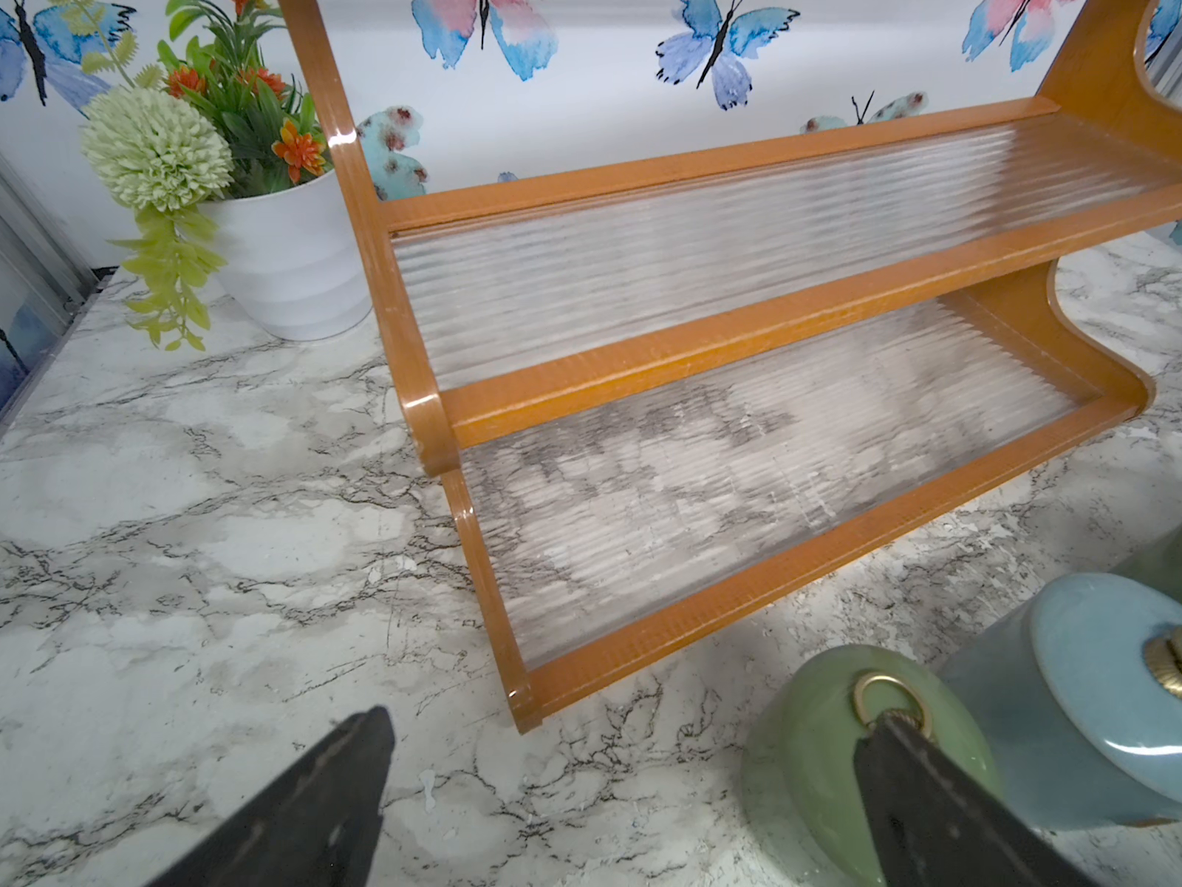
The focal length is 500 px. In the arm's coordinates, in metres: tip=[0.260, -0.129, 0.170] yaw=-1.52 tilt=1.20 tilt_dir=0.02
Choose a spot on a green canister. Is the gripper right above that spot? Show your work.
Green canister: pixel (857, 681)
Spot straight below the gripper: (597, 841)
Gap right in the image ≈ 0.090 m
Gap up in the image ≈ 0.035 m
Image right, in the arm's axes = (cos(yaw), sin(yaw)) = (cos(-1.52), sin(-1.52)) = (0.051, -0.999)
Image up, in the arm's axes = (-sin(yaw), cos(yaw)) = (0.999, 0.051)
Move = gap right · image right + gap up · image up = 0.090 · (0.051, -0.999) + 0.035 · (0.999, 0.051) = (0.040, -0.088) m
New position = tip + move = (0.260, -0.129) + (0.040, -0.088) = (0.300, -0.217) m
Length of the move = √(0.040² + (-0.088)²) = 0.097 m
Lined up (within 0.02 m)? 0.097 ≥ 0.02, so no
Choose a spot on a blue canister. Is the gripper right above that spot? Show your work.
Blue canister: pixel (1123, 709)
Spot straight below the gripper: (597, 841)
Gap right in the image ≈ 0.177 m
Gap up in the image ≈ 0.025 m
Image right, in the arm's axes = (cos(yaw), sin(yaw)) = (cos(-1.52), sin(-1.52)) = (0.051, -0.999)
Image up, in the arm's axes = (-sin(yaw), cos(yaw)) = (0.999, 0.051)
Move = gap right · image right + gap up · image up = 0.177 · (0.051, -0.999) + 0.025 · (0.999, 0.051) = (0.034, -0.176) m
New position = tip + move = (0.260, -0.129) + (0.034, -0.176) = (0.294, -0.305) m
Length of the move = √(0.034² + (-0.176)²) = 0.179 m
Lined up (within 0.02 m)? 0.179 ≥ 0.02, so no
